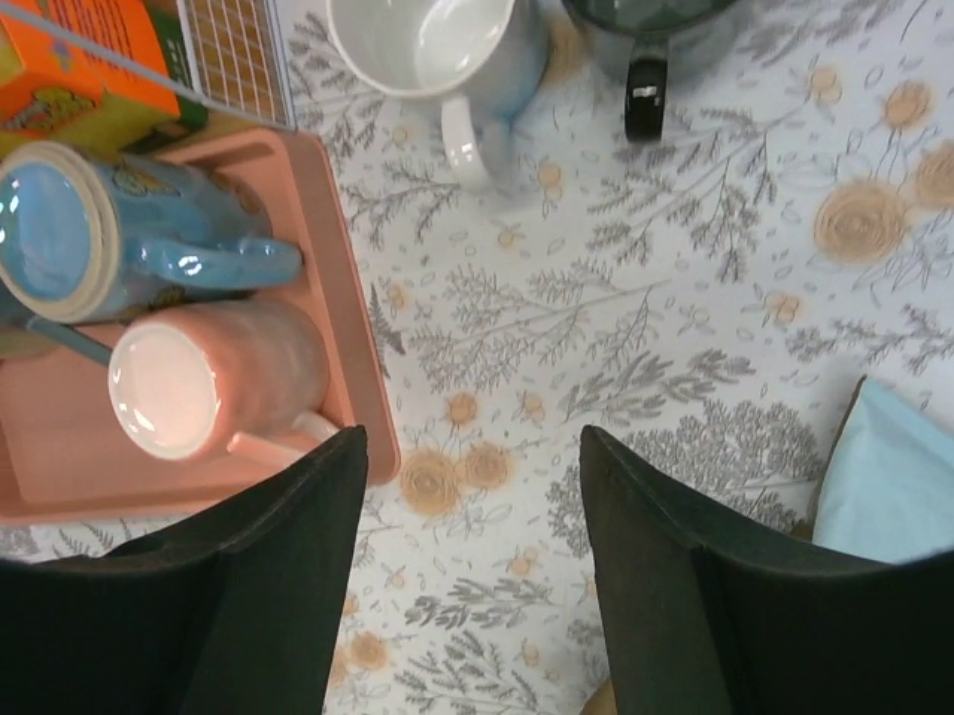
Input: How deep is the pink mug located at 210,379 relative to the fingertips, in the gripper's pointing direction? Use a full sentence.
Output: For the fingertips to be even with the pink mug located at 210,379, the arm must advance 3.8 inches.
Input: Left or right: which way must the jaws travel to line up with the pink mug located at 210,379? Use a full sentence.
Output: Measured against the claw, the pink mug located at 210,379 lies left.
